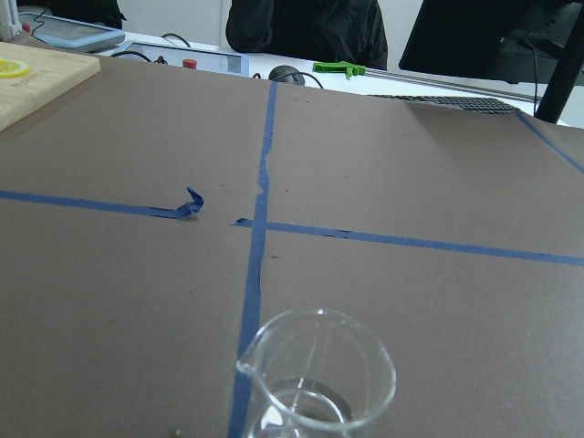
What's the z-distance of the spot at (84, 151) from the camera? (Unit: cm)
37.0cm
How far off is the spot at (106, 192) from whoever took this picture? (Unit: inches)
12.7in
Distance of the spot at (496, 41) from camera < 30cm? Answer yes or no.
No
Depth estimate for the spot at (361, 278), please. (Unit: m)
0.283m
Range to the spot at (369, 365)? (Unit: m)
0.223m
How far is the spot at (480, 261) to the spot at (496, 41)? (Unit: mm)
565mm
